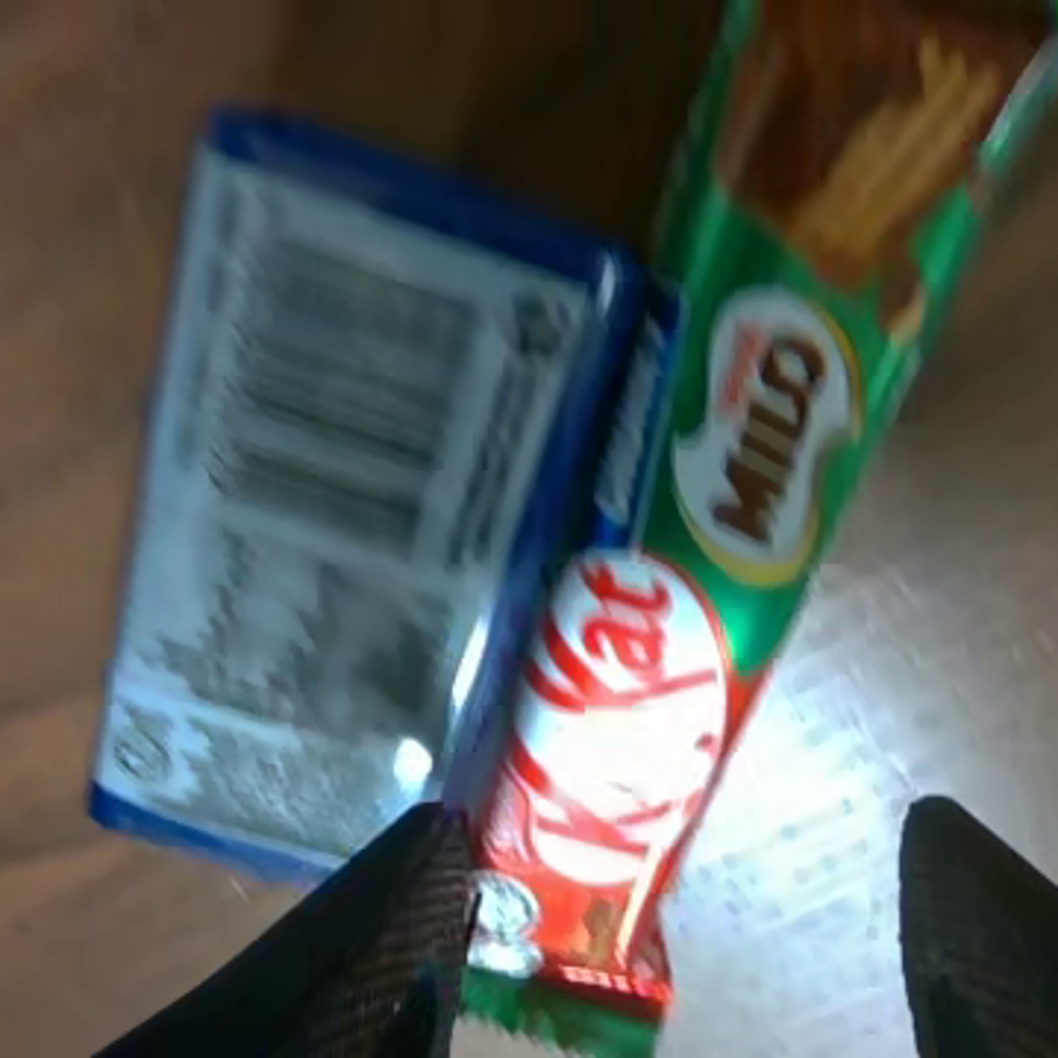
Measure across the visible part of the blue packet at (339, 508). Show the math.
Physical span ≈ 4.1 cm
Edges: (142, 473), (567, 550)
Span in the image = √((567 − 142)² + (550 − 473)²) = 432 px
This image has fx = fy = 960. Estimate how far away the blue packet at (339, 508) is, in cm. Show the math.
Depth = focal length × physical span ÷ span in the image = 960 × 4.1 ÷ 432 = 9.1 cm
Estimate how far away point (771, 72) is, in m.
0.08
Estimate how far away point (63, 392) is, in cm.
10.9
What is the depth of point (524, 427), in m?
0.09
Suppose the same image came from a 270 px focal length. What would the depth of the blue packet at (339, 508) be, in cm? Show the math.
Depth = focal length × physical span ÷ span in the image = 270 × 4.1 ÷ 432 = 2.6 cm
